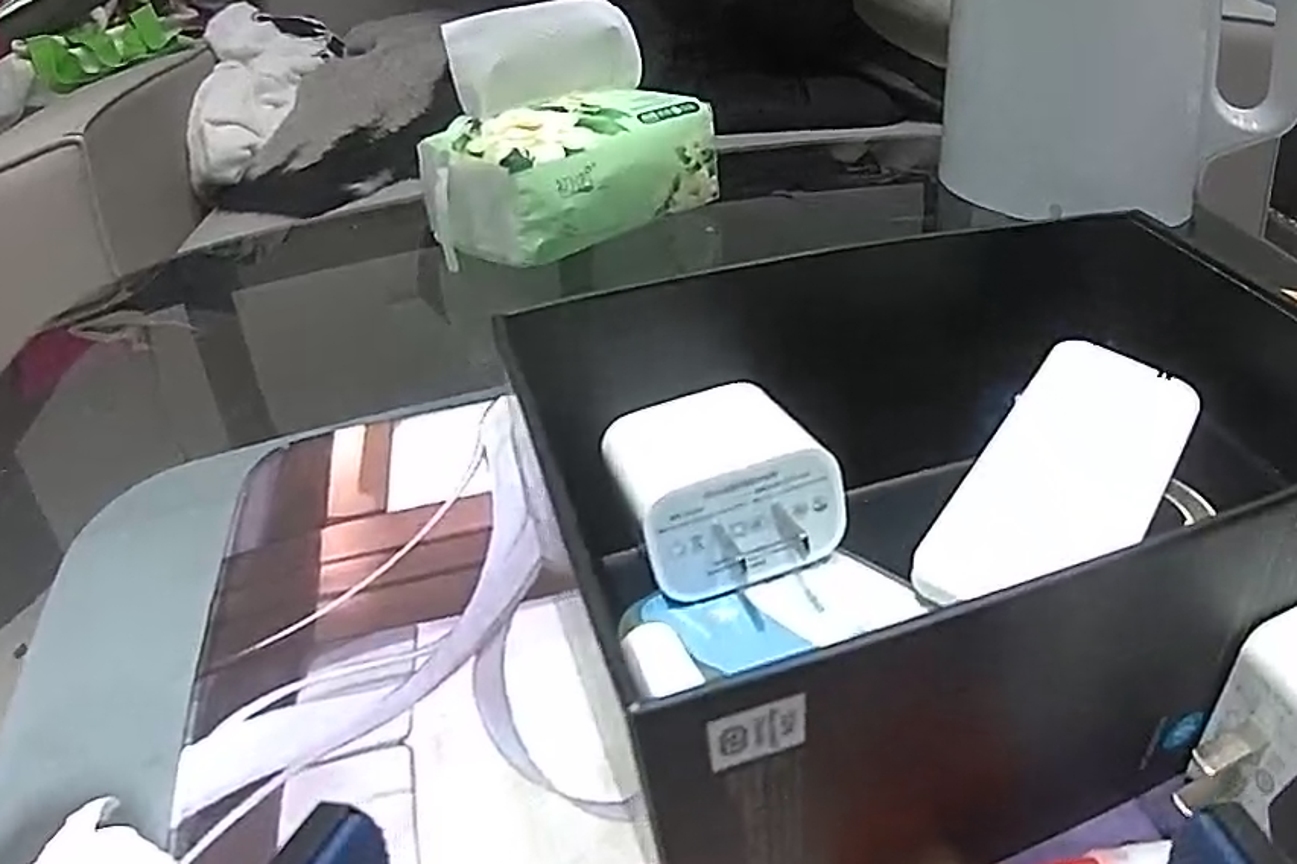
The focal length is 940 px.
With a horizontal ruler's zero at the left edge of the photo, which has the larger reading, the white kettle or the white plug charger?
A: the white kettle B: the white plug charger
A
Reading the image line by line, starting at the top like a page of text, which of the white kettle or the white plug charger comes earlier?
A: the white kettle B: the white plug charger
A
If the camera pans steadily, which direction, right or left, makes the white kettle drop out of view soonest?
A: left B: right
A
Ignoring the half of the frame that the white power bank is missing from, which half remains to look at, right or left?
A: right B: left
A
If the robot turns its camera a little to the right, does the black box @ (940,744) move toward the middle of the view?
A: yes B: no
A
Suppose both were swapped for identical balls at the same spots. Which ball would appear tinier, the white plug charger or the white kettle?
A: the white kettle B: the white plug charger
A
